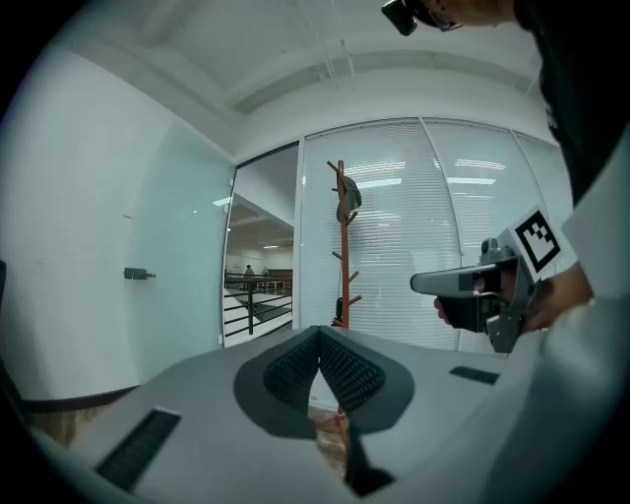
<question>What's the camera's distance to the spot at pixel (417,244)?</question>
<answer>80.6 cm.</answer>
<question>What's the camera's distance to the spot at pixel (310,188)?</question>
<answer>110.5 cm.</answer>
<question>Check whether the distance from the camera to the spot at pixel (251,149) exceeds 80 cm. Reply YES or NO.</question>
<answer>YES.</answer>
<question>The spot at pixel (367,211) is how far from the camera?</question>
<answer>93.7 cm.</answer>
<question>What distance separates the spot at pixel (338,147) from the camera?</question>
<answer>107.5 cm.</answer>
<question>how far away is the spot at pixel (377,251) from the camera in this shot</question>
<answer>88.6 cm.</answer>
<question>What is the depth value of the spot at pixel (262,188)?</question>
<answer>222.5 cm.</answer>
